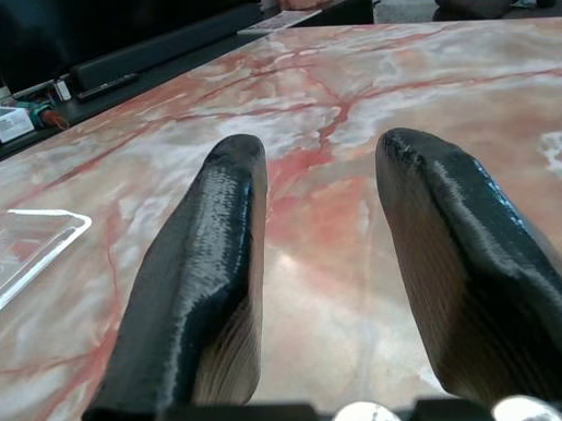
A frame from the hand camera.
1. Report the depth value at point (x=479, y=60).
Around 45.1 centimeters.
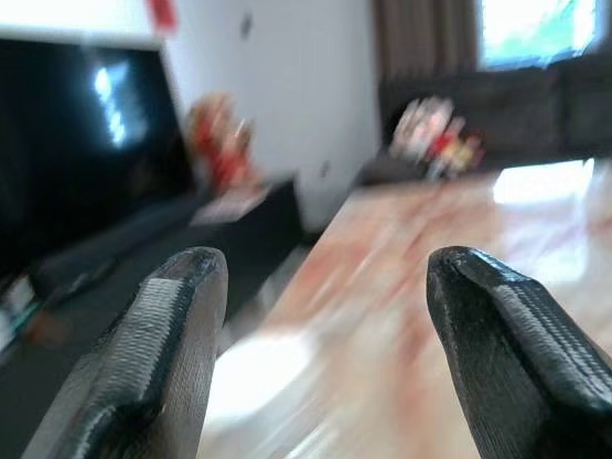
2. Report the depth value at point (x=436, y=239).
Around 58.4 centimeters.
